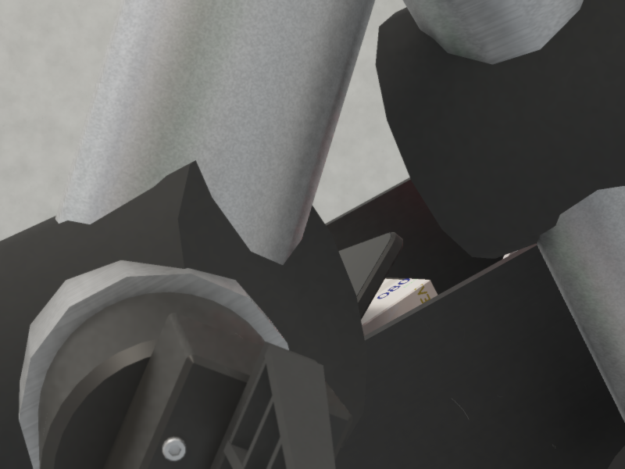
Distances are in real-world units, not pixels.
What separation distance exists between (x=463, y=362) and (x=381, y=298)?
0.586 feet

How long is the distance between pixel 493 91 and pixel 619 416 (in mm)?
224

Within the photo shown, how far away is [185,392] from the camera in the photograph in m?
0.29

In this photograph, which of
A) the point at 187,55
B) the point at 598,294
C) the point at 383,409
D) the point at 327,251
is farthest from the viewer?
the point at 383,409

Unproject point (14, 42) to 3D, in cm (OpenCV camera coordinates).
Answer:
(-75.6, -48.6, 352.0)

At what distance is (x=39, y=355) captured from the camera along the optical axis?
0.38 metres

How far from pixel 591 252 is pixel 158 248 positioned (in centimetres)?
17.5

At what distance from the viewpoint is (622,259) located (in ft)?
1.61

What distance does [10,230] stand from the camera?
3.64 metres

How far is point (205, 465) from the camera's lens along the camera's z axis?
0.29 metres

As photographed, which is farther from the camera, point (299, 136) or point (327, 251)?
point (327, 251)

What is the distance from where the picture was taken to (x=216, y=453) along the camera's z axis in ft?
0.95

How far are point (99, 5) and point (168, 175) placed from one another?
316.6 centimetres

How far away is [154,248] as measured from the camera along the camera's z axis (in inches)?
15.62

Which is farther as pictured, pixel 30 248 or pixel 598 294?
pixel 598 294

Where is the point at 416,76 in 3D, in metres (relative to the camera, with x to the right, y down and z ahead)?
(0.037, -0.055, 0.489)

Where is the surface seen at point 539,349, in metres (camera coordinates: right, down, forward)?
(0.102, 0.052, 0.625)

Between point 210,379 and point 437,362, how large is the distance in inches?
13.40

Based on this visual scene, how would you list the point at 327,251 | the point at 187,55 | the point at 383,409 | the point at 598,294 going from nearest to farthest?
the point at 187,55
the point at 327,251
the point at 598,294
the point at 383,409

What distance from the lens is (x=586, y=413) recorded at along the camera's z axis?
0.63m

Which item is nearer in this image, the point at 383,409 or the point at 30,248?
the point at 30,248

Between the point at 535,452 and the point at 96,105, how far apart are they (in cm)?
29.6

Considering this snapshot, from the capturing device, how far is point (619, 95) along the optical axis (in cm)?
45.6
